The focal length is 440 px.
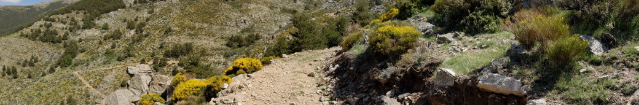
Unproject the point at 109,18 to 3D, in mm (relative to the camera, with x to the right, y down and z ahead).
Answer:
(-21461, -3352, 40927)

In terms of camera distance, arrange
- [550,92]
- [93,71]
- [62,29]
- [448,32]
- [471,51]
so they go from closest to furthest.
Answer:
[550,92]
[471,51]
[448,32]
[93,71]
[62,29]

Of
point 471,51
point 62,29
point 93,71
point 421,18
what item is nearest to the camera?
point 471,51

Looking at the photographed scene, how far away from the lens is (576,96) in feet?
21.7

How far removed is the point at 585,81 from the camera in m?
7.06

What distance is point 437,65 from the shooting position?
9517 mm

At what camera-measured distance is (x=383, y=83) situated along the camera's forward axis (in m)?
10.2

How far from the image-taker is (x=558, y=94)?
683cm

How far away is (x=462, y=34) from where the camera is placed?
40.0 ft

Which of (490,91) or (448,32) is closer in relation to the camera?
(490,91)

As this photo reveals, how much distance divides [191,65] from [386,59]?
17073 millimetres

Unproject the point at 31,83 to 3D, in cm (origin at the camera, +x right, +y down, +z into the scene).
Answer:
(-1975, 212, 2723)

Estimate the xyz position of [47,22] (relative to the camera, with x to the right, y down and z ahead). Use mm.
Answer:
(-27440, -2936, 39786)

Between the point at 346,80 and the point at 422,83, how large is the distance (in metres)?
3.04

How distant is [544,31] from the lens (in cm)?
823

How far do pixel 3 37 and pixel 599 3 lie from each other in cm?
4465

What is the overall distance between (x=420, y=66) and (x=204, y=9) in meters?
37.6

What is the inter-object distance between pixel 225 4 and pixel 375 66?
3787 cm

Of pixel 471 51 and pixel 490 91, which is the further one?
pixel 471 51

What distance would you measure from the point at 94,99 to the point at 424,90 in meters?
20.8

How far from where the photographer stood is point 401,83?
9.86 metres

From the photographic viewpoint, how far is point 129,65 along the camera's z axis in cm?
2833
